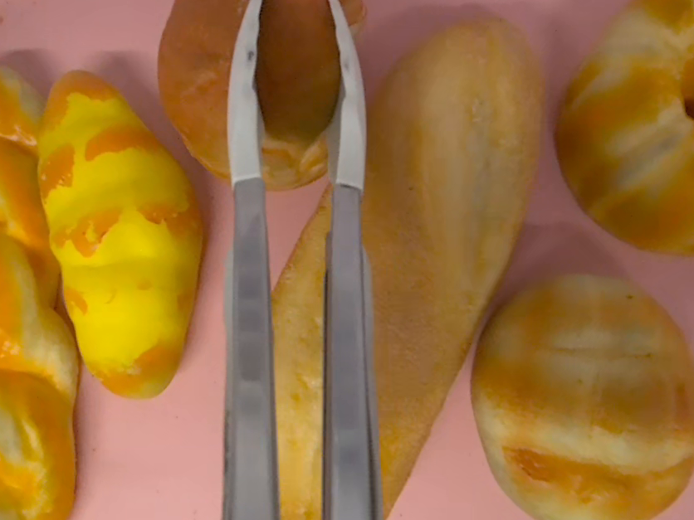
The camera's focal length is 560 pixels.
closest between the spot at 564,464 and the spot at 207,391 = spot at 564,464
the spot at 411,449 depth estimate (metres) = 0.182
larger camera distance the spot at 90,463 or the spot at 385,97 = spot at 90,463
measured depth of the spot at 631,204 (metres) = 0.199
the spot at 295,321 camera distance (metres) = 0.185
